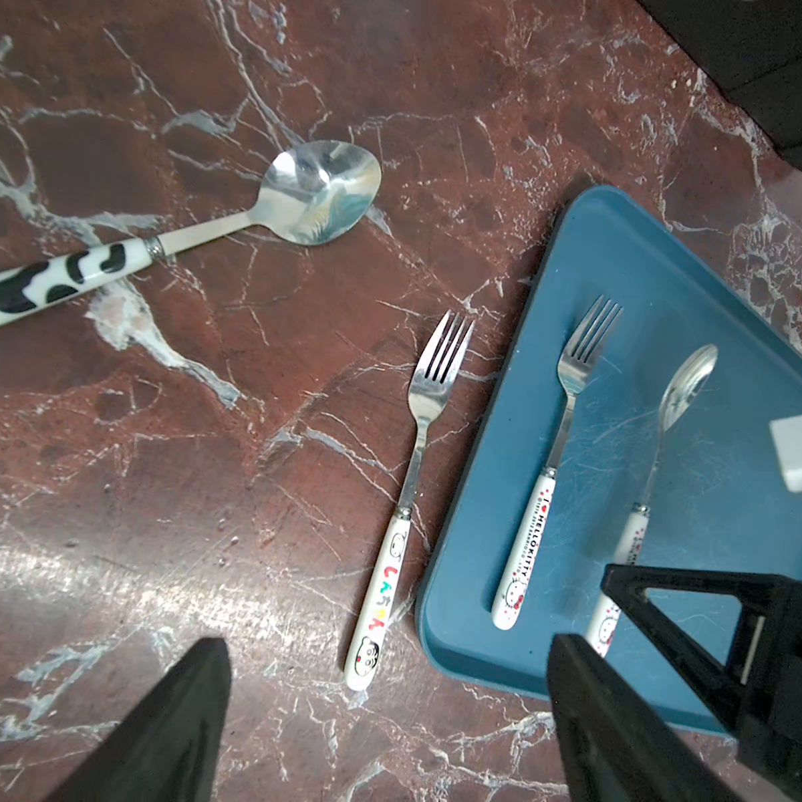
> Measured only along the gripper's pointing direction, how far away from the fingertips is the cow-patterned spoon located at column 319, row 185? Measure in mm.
133
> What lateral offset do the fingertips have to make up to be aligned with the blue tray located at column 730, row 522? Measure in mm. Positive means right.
251
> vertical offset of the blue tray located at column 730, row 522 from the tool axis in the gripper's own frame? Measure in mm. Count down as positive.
136
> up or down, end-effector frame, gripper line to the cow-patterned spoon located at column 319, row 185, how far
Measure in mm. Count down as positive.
-79
